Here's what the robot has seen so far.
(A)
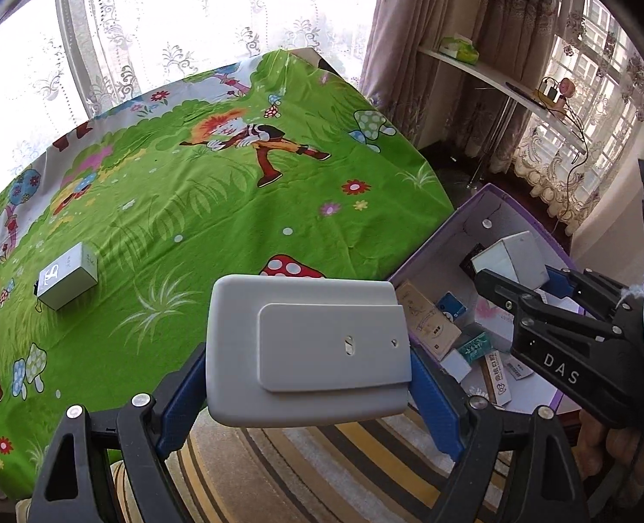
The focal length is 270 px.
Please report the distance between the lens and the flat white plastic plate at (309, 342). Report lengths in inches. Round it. 4
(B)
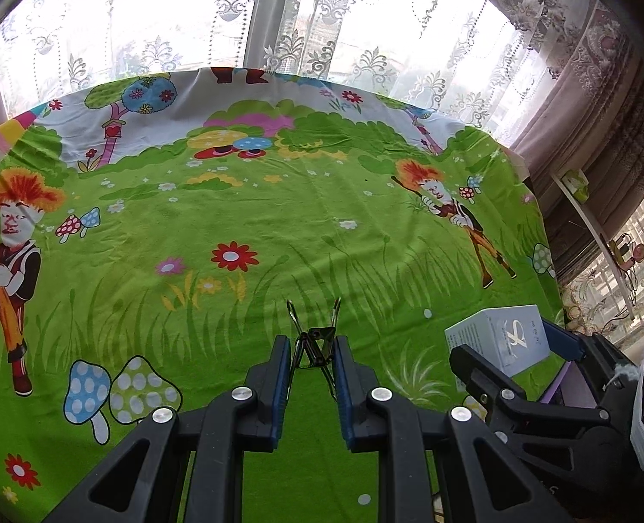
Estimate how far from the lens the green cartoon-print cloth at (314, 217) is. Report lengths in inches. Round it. 11
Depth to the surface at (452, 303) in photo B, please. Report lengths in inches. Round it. 10
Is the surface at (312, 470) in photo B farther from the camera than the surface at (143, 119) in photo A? Nope.
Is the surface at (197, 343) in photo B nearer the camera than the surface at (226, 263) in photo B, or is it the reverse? surface at (197, 343) in photo B
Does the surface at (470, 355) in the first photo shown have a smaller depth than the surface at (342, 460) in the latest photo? Nope.
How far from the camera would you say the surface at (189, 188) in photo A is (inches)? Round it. 12
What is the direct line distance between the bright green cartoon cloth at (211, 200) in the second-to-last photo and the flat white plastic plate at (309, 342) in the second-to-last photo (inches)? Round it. 10
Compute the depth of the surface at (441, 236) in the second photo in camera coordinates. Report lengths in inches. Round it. 13
